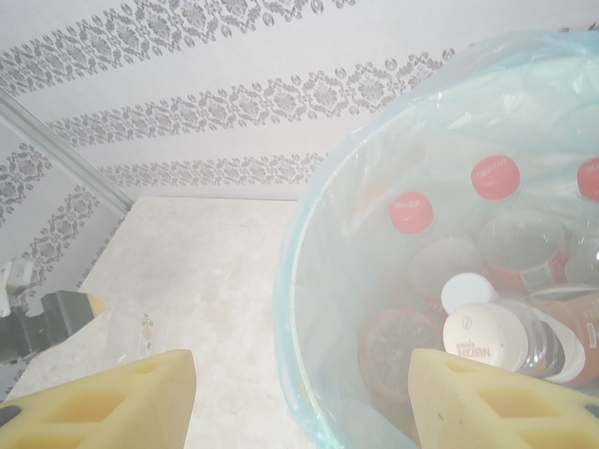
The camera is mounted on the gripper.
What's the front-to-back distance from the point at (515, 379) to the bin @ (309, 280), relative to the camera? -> It's 13.7 cm farther away.
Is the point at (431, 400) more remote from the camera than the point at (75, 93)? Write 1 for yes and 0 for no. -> 0
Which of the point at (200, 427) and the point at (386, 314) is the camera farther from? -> The point at (200, 427) is further.
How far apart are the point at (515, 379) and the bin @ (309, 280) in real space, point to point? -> I'd say 14.2 cm.
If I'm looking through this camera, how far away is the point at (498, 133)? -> That's 25.1 cm.
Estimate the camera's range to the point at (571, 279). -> Somewhere near 27.5 cm.
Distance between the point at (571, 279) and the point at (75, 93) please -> Close to 73.6 cm.
